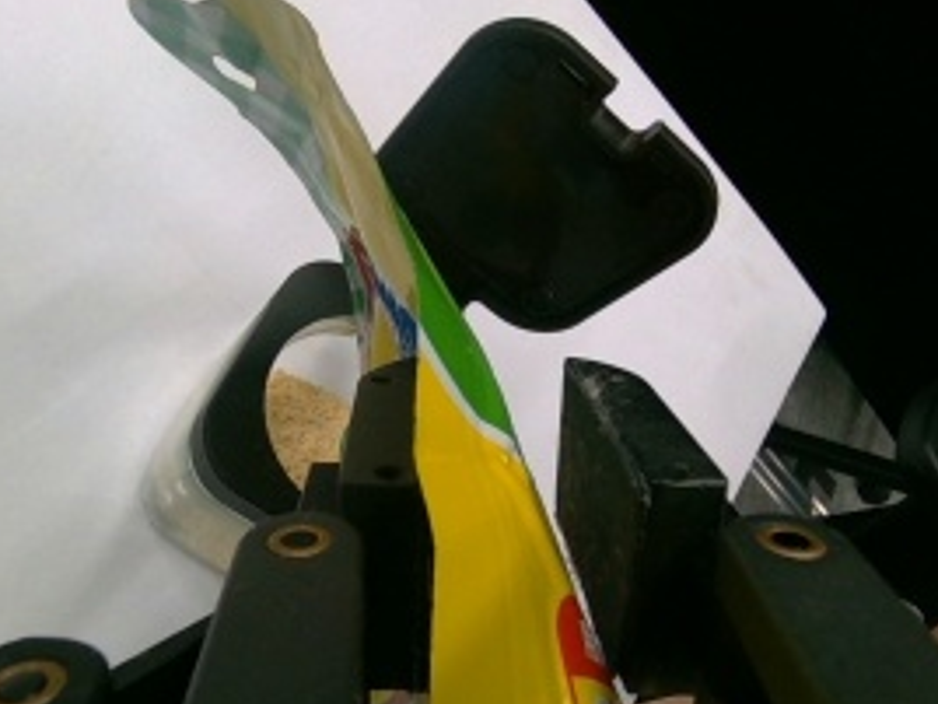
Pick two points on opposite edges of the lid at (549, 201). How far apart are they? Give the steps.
Actual size ~ 7.1 cm
Endpoints: (430, 89), (639, 286)
Size in pixels = sqrt((639 - 430)**2 + (286 - 89)**2) = 287 px
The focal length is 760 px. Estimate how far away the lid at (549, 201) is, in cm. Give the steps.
Depth = focal length * actual size / size in pixels = 760 * 7.1 / 287 = 18.8 cm
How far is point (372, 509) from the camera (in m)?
0.081
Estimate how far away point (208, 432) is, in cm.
18.5
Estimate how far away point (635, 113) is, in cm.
42.7
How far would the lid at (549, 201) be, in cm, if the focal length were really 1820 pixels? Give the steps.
Depth = focal length * actual size / size in pixels = 1820 * 7.1 / 287 = 45.0 cm
